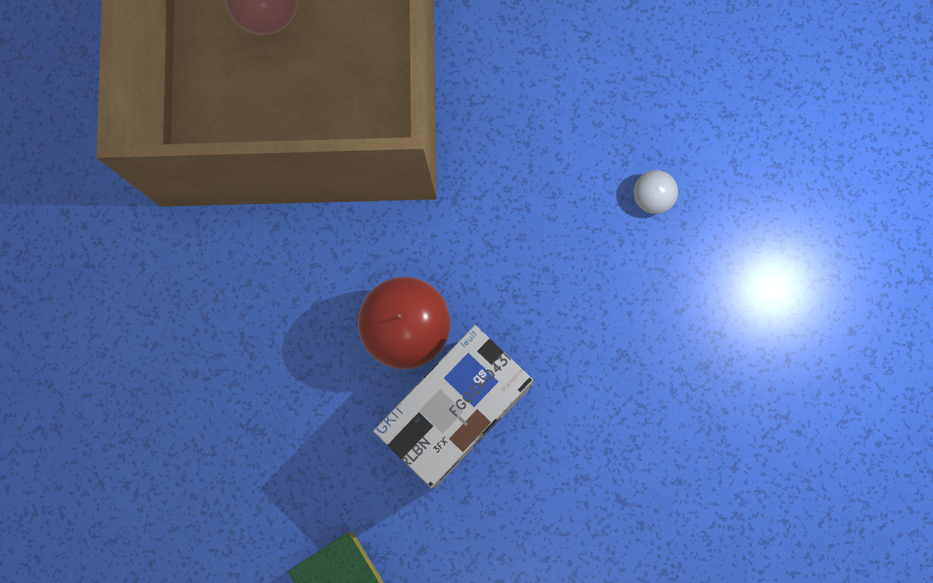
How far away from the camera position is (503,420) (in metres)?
1.043

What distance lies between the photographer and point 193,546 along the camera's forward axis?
1.035 metres

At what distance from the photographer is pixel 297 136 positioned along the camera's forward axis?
3.570ft

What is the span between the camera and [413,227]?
1.074m

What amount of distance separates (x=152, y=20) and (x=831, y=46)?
24.71 inches

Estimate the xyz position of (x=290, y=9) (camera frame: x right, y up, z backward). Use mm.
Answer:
(-162, 260, -1064)

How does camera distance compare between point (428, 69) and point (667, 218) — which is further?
point (667, 218)

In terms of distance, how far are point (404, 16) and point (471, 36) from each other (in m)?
0.068

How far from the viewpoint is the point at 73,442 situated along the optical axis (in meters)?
1.054

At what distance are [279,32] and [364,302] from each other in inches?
11.36

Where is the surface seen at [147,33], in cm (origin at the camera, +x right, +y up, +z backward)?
(-28.3, 23.0, -102.7)

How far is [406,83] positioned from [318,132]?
3.72 inches

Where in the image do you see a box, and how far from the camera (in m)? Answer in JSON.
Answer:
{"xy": [454, 407], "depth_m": 0.964}

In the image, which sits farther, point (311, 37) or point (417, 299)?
point (311, 37)

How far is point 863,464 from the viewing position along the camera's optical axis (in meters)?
1.025

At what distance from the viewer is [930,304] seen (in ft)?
3.429

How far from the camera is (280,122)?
42.95 inches
